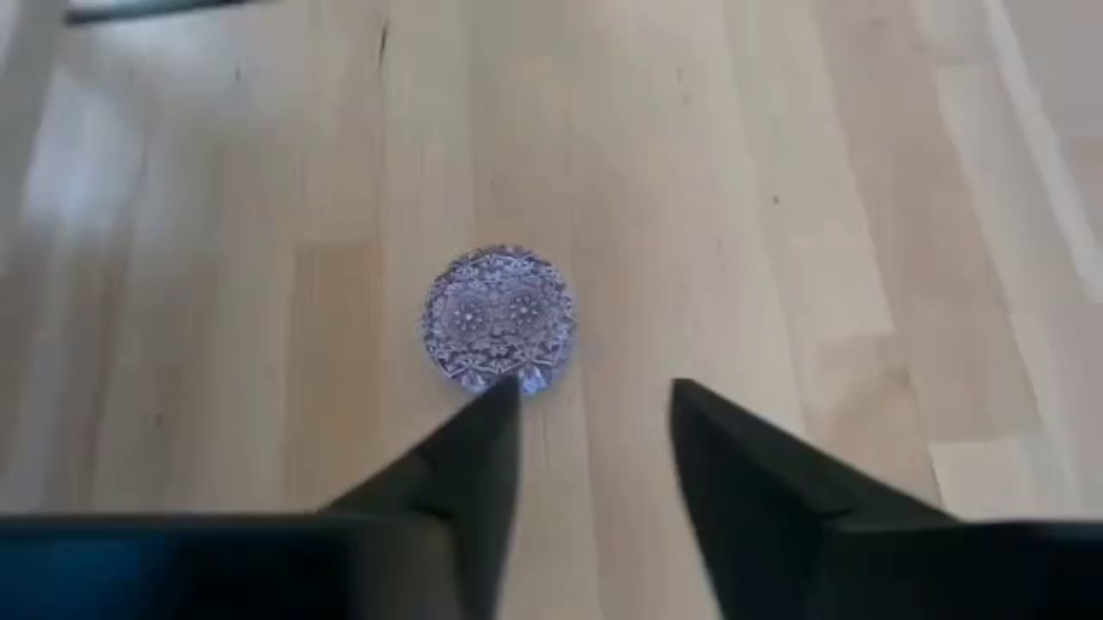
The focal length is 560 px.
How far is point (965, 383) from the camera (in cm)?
23.9
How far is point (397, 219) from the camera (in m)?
0.289
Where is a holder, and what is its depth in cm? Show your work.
Position in the image: (500, 319)
Opposite edges: (423, 314), (576, 324)
Span in the image = sqrt((576 - 423)**2 + (324 - 314)**2) = 153 px
Physical span ~ 6.3 cm
Depth = focal length * physical span / span in the image = 560 * 6.3 / 153 = 23.1 cm
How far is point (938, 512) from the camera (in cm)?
6.2
